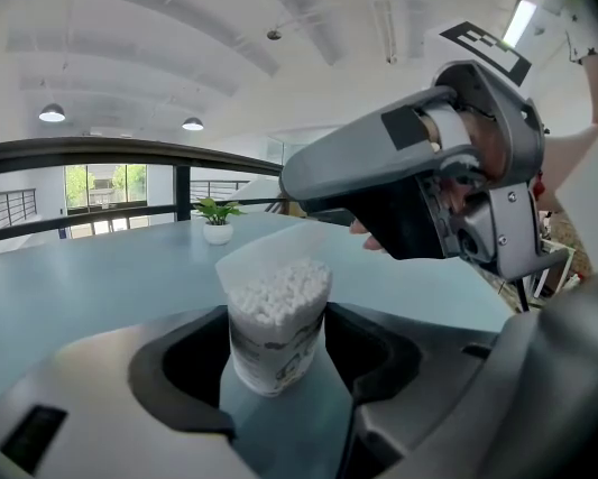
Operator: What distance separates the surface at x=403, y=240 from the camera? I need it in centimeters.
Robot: 11.2
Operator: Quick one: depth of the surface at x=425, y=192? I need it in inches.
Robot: 3.3
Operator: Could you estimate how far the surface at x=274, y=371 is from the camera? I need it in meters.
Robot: 0.081
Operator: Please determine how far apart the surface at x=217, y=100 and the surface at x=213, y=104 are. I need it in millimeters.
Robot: 241
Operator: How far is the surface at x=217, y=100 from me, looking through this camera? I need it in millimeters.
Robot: 3400
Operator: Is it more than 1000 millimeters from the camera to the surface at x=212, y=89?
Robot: yes
